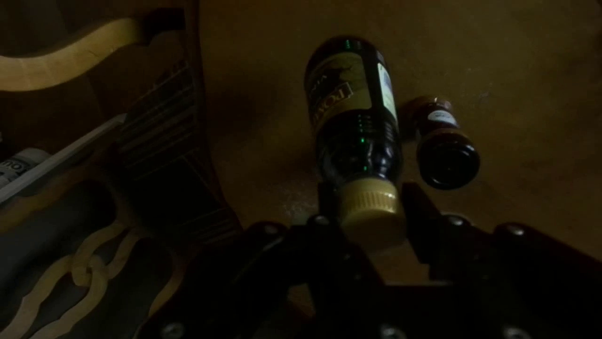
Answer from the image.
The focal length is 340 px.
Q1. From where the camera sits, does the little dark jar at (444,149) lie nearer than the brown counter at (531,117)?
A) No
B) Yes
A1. B)

